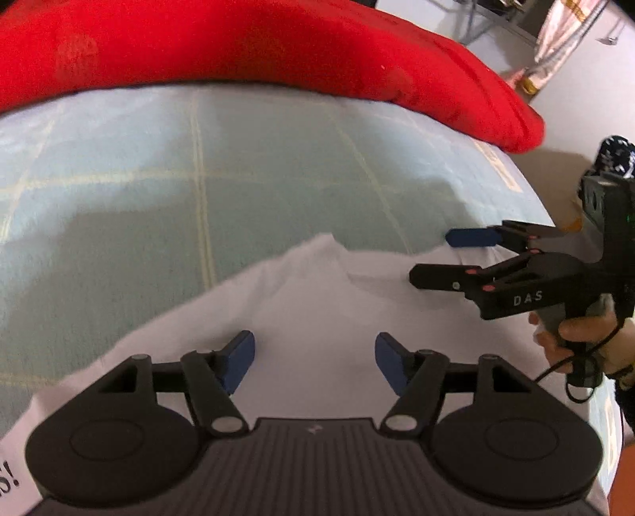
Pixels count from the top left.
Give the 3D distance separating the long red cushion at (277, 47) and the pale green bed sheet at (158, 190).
Around 236 millimeters, point to point.
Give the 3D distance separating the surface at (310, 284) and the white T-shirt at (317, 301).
Around 12 millimeters, point to point.
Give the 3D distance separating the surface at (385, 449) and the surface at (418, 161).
Around 353 millimeters, point to point.
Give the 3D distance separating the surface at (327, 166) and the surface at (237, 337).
Around 188 millimeters, point to point.
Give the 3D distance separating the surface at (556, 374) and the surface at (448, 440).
Around 311 millimeters, point to point.
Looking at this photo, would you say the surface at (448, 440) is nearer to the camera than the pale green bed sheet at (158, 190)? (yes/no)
Yes.
